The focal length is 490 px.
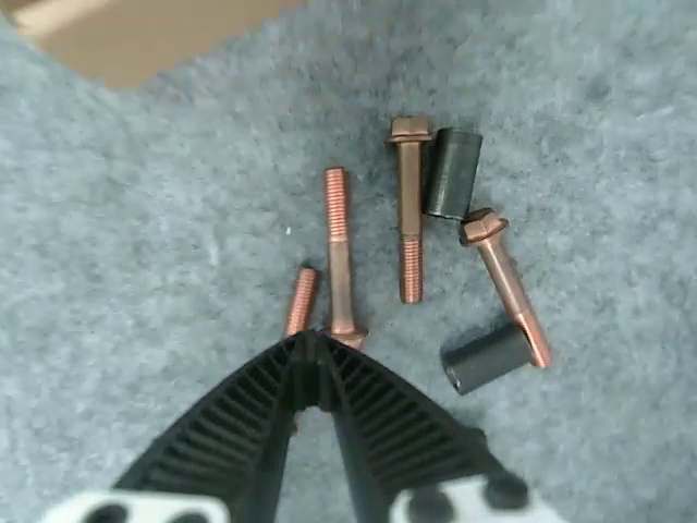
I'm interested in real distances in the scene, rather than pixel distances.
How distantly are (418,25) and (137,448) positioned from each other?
0.210 metres

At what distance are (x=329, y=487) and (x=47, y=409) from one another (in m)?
0.123

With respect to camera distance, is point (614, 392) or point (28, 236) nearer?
point (28, 236)

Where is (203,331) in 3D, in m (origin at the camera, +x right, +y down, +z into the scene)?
(-0.060, 0.029, 0.204)

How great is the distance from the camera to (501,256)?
0.202m

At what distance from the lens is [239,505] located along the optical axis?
73 mm

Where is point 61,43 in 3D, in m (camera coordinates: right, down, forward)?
(-0.077, -0.059, 0.132)

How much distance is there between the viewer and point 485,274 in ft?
0.702

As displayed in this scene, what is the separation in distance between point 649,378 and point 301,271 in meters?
0.170

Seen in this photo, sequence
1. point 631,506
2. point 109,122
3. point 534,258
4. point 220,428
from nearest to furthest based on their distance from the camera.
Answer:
point 220,428, point 109,122, point 534,258, point 631,506

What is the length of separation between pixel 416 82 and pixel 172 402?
0.548ft

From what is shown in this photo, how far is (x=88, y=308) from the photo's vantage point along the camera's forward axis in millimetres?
198

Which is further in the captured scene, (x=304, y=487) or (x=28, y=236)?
(x=304, y=487)

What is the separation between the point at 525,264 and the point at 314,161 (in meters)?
0.102

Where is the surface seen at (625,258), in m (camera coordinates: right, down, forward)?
(0.124, -0.001, 0.220)

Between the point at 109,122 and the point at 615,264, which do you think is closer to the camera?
the point at 109,122

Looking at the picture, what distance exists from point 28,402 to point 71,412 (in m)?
0.017

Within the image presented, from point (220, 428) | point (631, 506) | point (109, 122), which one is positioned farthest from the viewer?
point (631, 506)

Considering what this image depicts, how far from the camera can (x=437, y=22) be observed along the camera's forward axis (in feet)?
0.655

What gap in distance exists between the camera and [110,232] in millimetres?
195

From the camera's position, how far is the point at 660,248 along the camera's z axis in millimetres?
221

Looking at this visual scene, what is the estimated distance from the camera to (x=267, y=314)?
206 millimetres

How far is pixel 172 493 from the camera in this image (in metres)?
0.074
